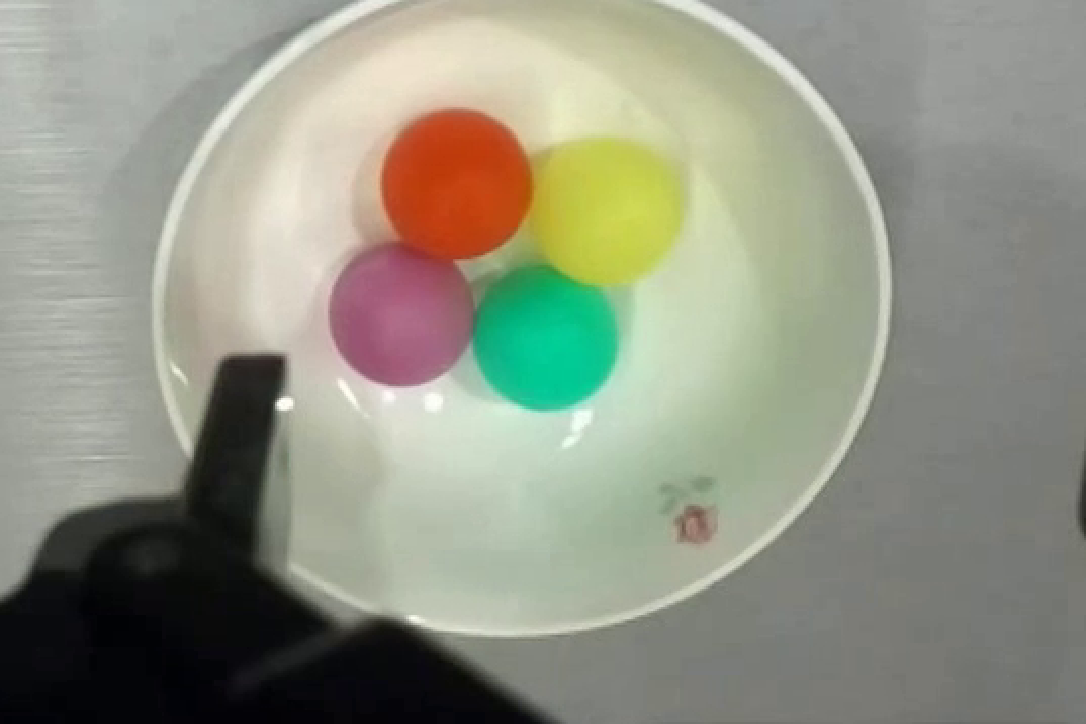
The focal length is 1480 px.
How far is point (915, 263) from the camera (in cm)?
43.2
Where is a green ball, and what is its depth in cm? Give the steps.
Location: (543, 336)
Endpoints: (477, 313), (611, 370)
Apparent size = √((611 - 477)² + (370 - 313)²) = 146 px
Real size ≈ 3.8 cm
Depth = focal length × real size / apparent size = 1480 × 3.8 / 146 = 38.5 cm
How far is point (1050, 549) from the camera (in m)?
0.467
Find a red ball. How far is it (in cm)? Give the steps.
Location: (460, 185)
Endpoints: (379, 186), (532, 186)
Apparent size = 532 - 379 = 153 px
Real size ≈ 3.9 cm
Depth = focal length × real size / apparent size = 1480 × 3.9 / 153 = 37.7 cm
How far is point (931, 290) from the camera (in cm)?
43.5
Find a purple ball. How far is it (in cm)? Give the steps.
Location: (403, 316)
Endpoints: (332, 291), (467, 345)
Apparent size = √((467 - 332)² + (345 - 291)²) = 145 px
Real size ≈ 3.9 cm
Depth = focal length × real size / apparent size = 1480 × 3.9 / 145 = 39.8 cm
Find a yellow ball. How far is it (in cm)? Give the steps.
Location: (611, 211)
Endpoints: (531, 204), (684, 222)
Apparent size = √((684 - 531)² + (222 - 204)²) = 154 px
Real size ≈ 3.9 cm
Depth = focal length × real size / apparent size = 1480 × 3.9 / 154 = 37.5 cm
